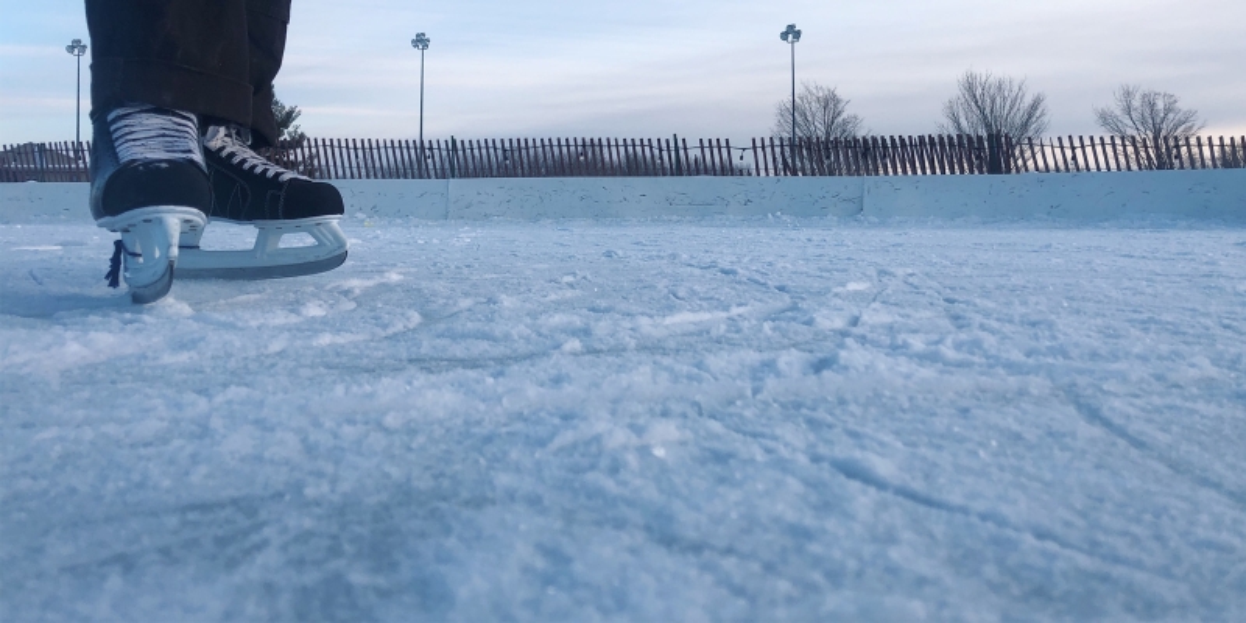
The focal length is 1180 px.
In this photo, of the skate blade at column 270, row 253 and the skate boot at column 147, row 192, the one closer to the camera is the skate boot.
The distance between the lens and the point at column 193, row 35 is five feet.
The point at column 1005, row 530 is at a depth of three feet.
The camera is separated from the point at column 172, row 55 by five feet.
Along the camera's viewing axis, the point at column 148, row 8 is five feet out.
